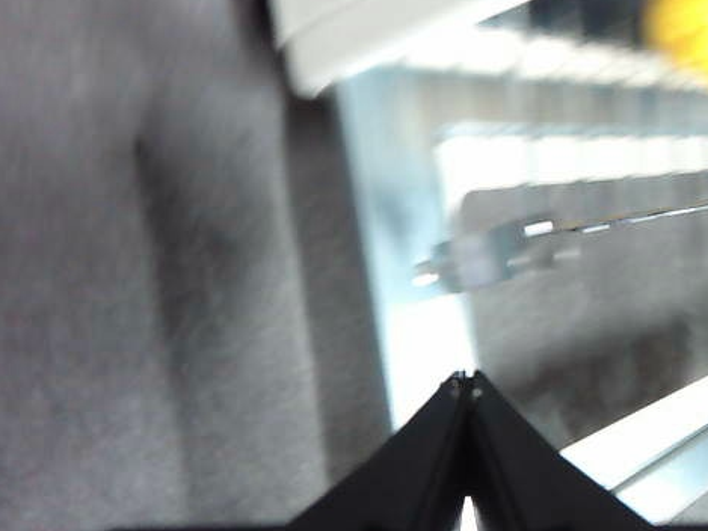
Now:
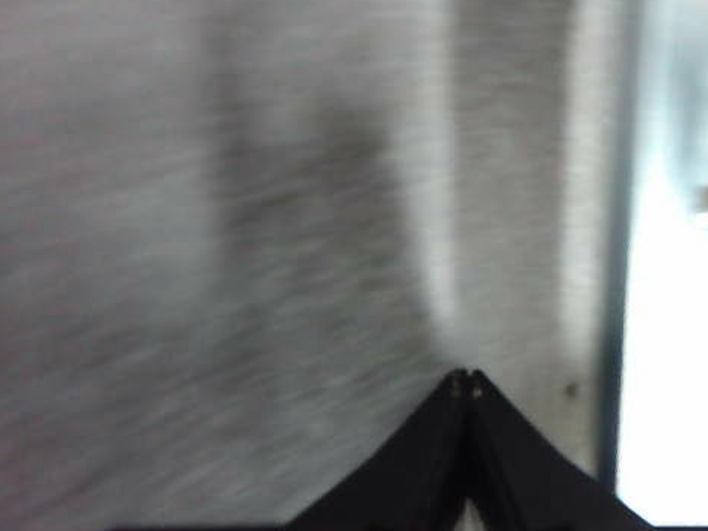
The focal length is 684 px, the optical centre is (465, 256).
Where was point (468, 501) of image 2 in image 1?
on the gripper
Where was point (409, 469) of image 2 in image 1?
on the gripper
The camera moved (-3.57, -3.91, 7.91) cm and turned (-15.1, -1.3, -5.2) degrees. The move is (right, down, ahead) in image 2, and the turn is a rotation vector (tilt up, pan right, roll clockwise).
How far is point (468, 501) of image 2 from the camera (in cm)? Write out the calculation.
In image 1: it moves with the camera, so can't triangulate
Estimated depth ≈ 11.7 cm
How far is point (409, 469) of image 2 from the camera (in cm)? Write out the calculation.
In image 1: it moves with the camera, so can't triangulate
Estimated depth ≈ 9.2 cm
